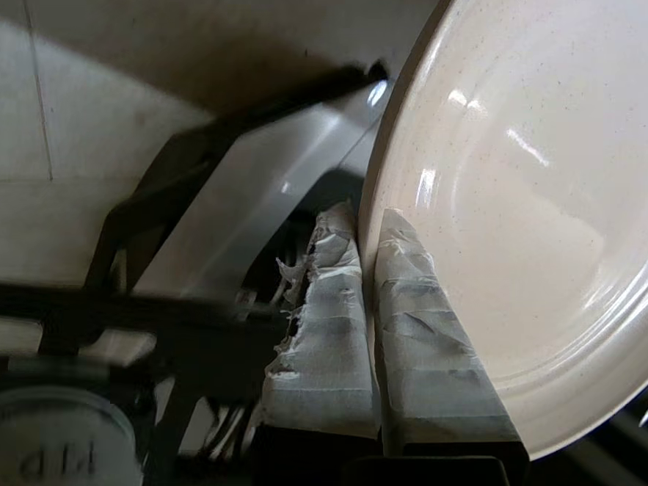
The spot at pixel [92, 162] is at a depth of 62.2 cm.
Between the spot at pixel [219, 241] and the spot at pixel [145, 8], the more distant from the lens is the spot at pixel [145, 8].
Behind the spot at pixel [30, 30], at a greater camera distance, sits the spot at pixel [166, 80], by 8.1 cm.
From the lens, the spot at pixel [56, 103] is about 57.3 cm away.
The estimated distance from the spot at pixel [166, 80] to the spot at pixel [219, 241] is 26.5 cm.
The distance between the camera and the spot at pixel [216, 247] comes out to 47.7 cm.
Measured point to point, the spot at pixel [216, 247] and the spot at pixel [145, 8] are 31.2 cm apart.
